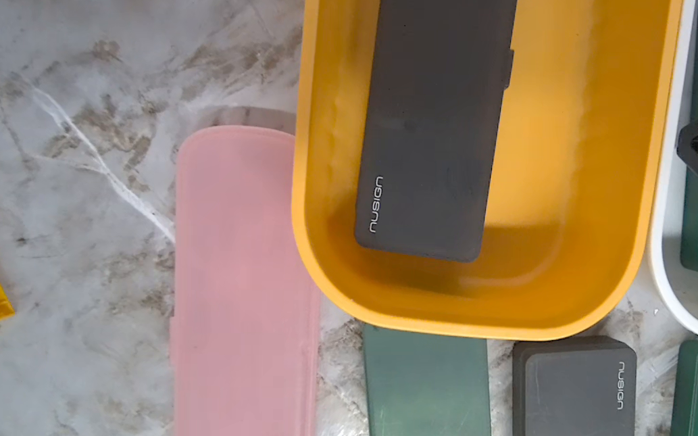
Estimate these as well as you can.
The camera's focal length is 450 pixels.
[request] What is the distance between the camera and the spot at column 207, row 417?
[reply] 257 mm
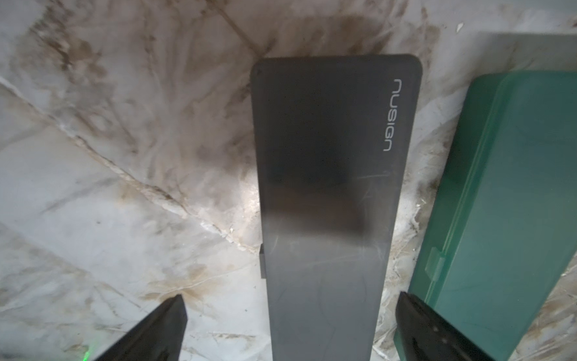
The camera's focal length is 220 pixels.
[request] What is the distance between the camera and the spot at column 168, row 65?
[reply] 104 mm
